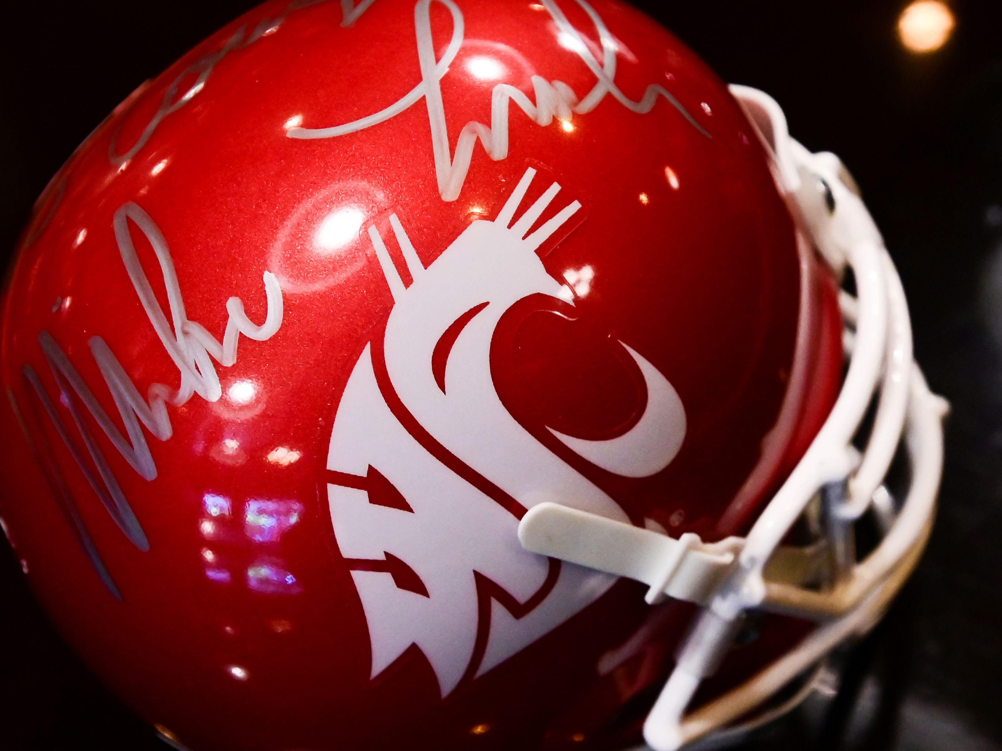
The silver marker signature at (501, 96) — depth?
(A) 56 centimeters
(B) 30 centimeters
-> (B) 30 centimeters
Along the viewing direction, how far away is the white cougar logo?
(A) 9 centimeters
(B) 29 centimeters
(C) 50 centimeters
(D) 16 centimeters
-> (B) 29 centimeters
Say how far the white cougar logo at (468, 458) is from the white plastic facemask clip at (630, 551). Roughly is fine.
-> 3 centimeters
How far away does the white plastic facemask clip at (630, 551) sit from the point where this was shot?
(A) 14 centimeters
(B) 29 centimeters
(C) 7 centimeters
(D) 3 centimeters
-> (B) 29 centimeters
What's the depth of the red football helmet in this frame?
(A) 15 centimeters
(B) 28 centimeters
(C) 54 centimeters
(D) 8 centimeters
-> (B) 28 centimeters
